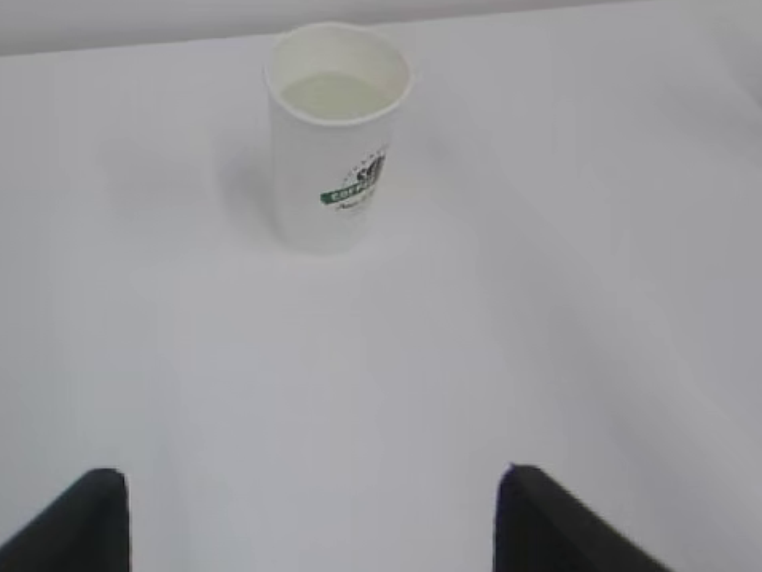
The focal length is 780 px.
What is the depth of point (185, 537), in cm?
38.5
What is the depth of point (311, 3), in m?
0.662
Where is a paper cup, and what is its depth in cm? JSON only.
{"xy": [340, 137], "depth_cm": 40.9}
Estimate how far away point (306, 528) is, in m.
0.391
